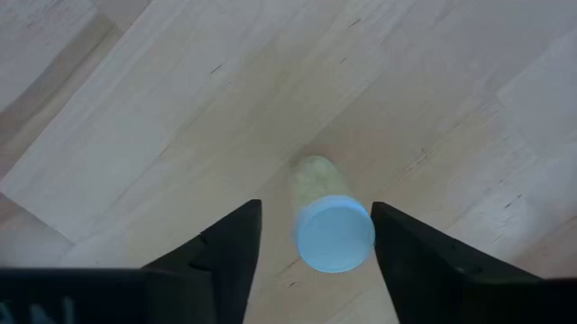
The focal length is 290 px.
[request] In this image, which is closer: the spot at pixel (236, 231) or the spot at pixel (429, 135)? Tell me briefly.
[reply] That would be the spot at pixel (236, 231).
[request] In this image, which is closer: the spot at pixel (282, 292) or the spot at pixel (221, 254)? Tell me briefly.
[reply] That would be the spot at pixel (221, 254).
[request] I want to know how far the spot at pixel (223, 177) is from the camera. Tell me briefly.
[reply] 15.4 cm from the camera.
